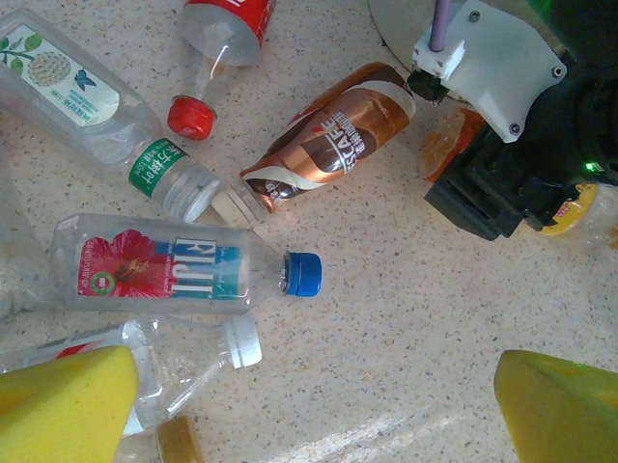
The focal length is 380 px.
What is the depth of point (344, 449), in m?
0.27
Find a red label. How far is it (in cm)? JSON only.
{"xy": [256, 13], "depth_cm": 26.7}
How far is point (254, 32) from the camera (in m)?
0.27
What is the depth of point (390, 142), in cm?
33.0
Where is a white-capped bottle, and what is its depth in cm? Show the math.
Position in the image: (61, 91)
Opposite edges: (75, 153), (125, 83)
Span in the image = sqrt((125 - 75)^2 + (153 - 83)^2) = 86 px
Physical span: about 5.5 cm
Depth = focal length * physical span / span in the image = 380 * 5.5 / 86 = 24.3 cm
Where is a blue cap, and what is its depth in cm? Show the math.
Position in the image: (303, 269)
Opposite edges: (304, 253), (304, 296)
Span in the image = 296 - 253 = 43 px
Physical span: about 2.9 cm
Depth = focal length * physical span / span in the image = 380 * 2.9 / 43 = 25.6 cm
